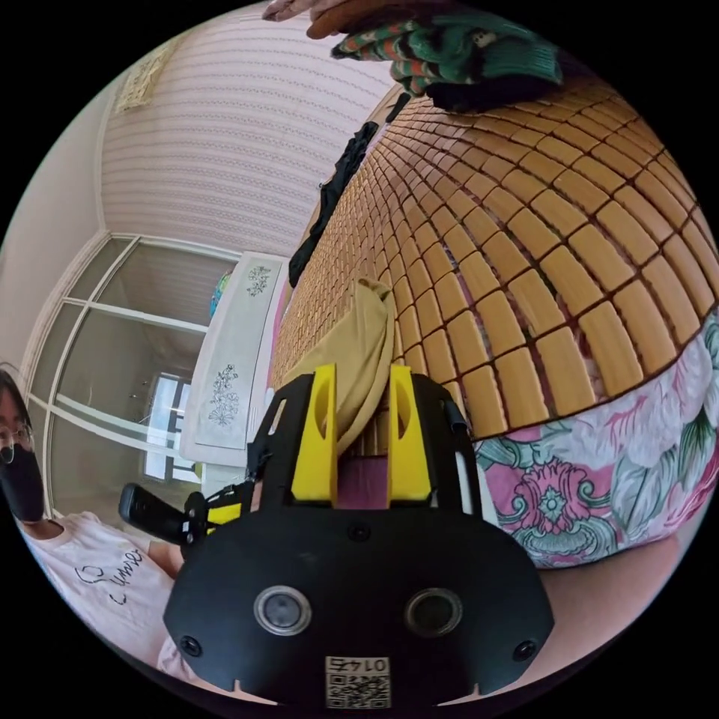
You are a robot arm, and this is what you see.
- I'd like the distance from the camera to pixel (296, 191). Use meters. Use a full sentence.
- Along the camera's viewing axis, pixel (296, 191) is 1.315m out.
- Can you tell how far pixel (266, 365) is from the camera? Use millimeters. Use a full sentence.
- Looking through the camera, pixel (266, 365) is about 1447mm away.
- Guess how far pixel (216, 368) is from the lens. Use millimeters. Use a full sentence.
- The camera sees pixel (216, 368) at a depth of 1287mm.
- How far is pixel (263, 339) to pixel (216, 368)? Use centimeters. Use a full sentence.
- The estimated distance from pixel (216, 368) to pixel (263, 339) is 41.1cm.
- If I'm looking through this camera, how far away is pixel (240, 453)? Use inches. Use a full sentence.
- Along the camera's viewing axis, pixel (240, 453) is 46.0in out.
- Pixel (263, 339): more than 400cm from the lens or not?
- no
